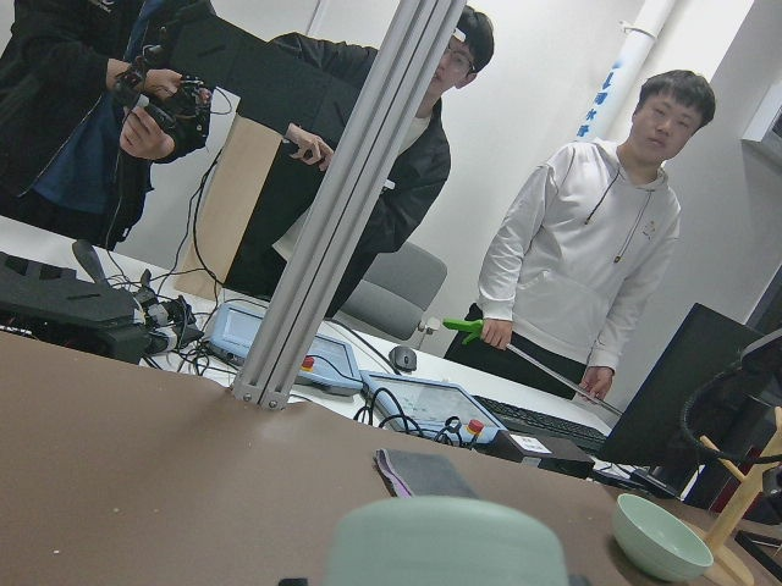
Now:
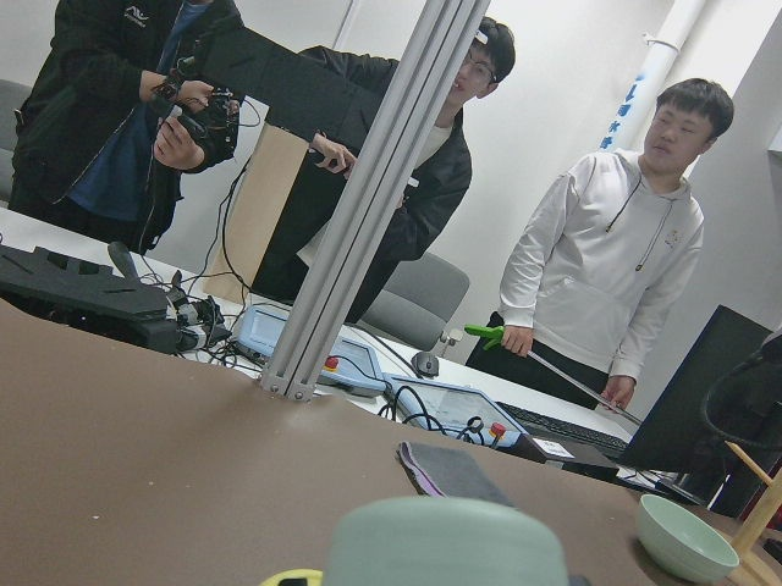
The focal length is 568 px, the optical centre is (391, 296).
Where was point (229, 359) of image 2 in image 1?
[201, 361]
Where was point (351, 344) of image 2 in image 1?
[327, 341]
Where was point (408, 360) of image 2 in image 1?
[386, 355]
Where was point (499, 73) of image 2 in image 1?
[477, 63]
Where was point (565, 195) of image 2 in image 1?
[543, 187]
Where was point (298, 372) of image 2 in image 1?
[272, 380]
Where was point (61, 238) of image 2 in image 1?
[23, 237]
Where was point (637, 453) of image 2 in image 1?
[614, 447]
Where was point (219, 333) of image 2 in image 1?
[190, 334]
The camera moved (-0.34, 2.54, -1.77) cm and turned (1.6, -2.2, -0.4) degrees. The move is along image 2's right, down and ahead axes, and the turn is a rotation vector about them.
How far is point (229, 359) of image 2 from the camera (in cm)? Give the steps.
Same point in image 1: (201, 361)
Lens distortion: small
Corrected for the turn = (201, 361) rotated by (-1.6, 2.2, 0.4) degrees = (224, 375)
Shift in y = 375 - 359 = 16 px
Pixels from centre = 375 - 296 = 79 px
Depth = (focal length × move down - pixels from centre × move ahead) / shift = (568 × 2.54 - 79 × (-1.77)) / 16 = (1442.72 - (-139.83)) / 16 = 1582.55 / 16 = 98.9 cm
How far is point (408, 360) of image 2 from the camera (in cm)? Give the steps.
Same point in image 1: (386, 355)
Lens distortion: small
Corrected for the turn = (386, 355) rotated by (-1.6, 2.2, 0.4) degrees = (407, 371)
Shift in y = 371 - 360 = 11 px
Pixels from centre = 371 - 296 = 75 px
Depth = (focal length × move down - pixels from centre × move ahead) / shift = (568 × 2.54 - 75 × (-1.77)) / 11 = (1442.72 - (-132.75)) / 11 = 1575.47 / 11 = 143.2 cm
